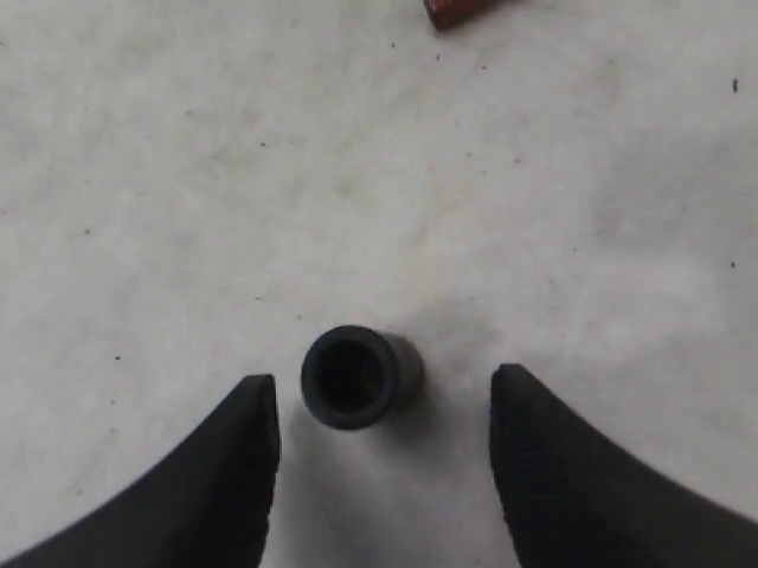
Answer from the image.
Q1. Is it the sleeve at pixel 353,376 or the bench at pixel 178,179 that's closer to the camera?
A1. sleeve

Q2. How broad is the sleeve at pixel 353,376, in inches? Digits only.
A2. 0.7

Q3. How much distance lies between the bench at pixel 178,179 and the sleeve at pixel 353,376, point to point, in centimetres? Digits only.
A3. 7.1

